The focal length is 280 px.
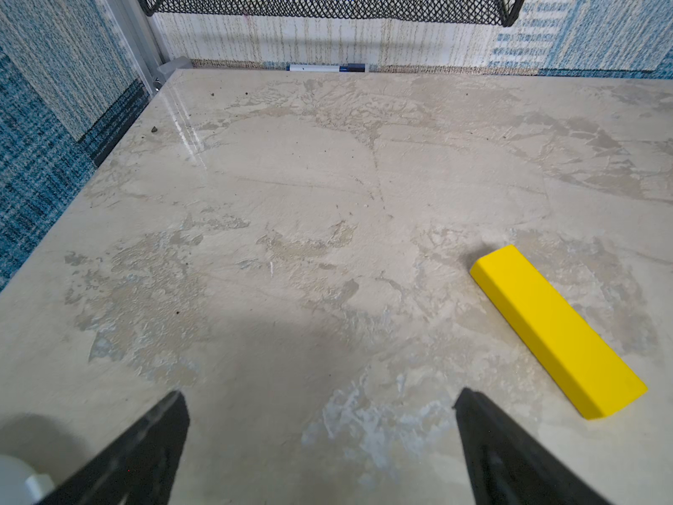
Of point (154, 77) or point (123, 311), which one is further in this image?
point (154, 77)

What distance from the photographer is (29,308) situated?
0.187 m

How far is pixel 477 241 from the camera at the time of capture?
0.690ft

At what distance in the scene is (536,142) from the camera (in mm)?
268

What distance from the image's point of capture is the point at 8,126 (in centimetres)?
24.0

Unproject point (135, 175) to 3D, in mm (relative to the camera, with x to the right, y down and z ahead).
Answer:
(-184, -66, 254)

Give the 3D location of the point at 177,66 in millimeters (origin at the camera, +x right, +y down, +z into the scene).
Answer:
(-213, -234, 370)

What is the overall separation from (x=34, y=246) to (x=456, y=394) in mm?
383

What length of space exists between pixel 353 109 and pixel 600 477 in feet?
1.029

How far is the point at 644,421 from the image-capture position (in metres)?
0.151

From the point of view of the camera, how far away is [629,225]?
21.5 centimetres

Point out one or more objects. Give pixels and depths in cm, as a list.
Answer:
- yellow block (558,333): 16.1 cm

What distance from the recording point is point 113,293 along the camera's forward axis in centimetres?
19.1

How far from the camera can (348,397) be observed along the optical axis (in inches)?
6.17

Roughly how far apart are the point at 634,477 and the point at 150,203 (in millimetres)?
343

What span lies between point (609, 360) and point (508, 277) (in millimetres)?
59

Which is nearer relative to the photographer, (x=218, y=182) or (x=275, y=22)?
(x=218, y=182)

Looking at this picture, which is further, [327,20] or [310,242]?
[327,20]
